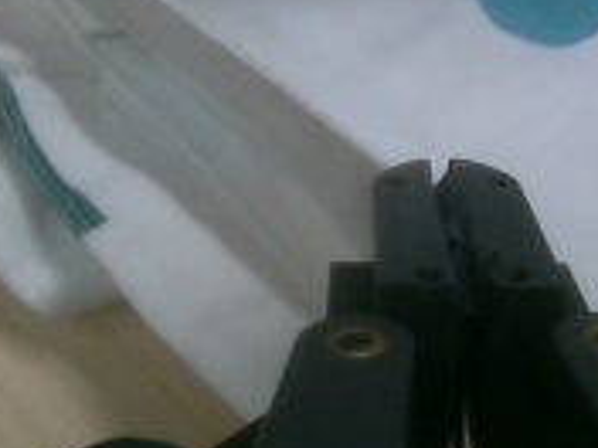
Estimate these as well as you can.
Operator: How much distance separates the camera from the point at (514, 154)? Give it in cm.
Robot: About 18.3 cm
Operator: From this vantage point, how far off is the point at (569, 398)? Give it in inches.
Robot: About 2.6 in
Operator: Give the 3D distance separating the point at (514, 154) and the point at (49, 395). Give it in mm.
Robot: About 119 mm
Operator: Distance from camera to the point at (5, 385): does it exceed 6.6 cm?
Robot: Yes
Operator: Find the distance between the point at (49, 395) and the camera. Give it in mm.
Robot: About 151 mm
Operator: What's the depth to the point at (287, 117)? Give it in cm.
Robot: About 13.6 cm
